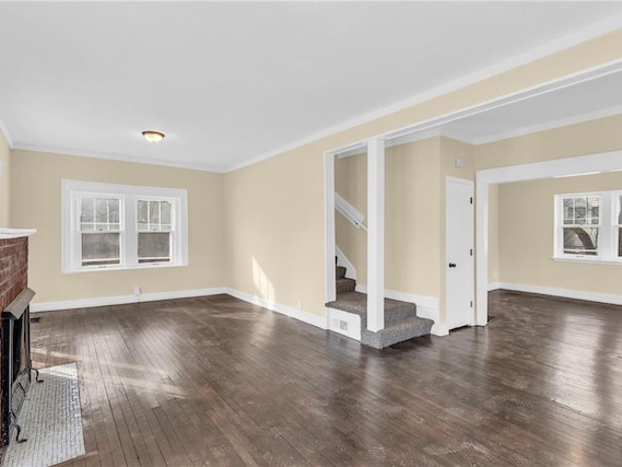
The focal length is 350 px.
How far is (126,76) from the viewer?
2.96m

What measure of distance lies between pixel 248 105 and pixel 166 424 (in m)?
3.07

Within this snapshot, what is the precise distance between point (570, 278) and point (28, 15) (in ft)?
28.5

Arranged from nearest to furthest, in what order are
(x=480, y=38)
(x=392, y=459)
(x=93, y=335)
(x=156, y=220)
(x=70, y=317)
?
(x=392, y=459) → (x=480, y=38) → (x=93, y=335) → (x=70, y=317) → (x=156, y=220)

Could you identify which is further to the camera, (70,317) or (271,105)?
(70,317)

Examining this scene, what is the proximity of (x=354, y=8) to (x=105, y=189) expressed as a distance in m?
5.54

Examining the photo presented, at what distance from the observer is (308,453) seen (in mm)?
2138

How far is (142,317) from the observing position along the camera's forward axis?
17.4ft

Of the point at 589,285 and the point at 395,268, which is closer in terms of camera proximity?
the point at 395,268

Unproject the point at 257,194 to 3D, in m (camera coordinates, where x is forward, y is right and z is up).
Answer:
(6.30, -0.99, 0.72)

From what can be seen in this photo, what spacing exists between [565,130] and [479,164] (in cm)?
104

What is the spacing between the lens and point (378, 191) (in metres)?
4.09

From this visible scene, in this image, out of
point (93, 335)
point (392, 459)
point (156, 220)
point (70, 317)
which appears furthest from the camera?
point (156, 220)

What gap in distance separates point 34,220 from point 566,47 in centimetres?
698

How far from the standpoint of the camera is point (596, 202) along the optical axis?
6784mm

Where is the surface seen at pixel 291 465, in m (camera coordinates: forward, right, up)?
(2.03, -0.12, -1.36)

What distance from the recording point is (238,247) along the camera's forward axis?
6907 mm

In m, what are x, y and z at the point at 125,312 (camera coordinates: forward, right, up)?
(5.63, -3.08, -1.30)

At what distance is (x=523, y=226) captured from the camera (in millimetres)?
7644

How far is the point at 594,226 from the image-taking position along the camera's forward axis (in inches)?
268

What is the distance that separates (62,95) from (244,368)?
328 centimetres

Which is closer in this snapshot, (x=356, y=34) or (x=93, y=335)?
(x=356, y=34)

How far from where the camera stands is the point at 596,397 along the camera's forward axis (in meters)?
2.88
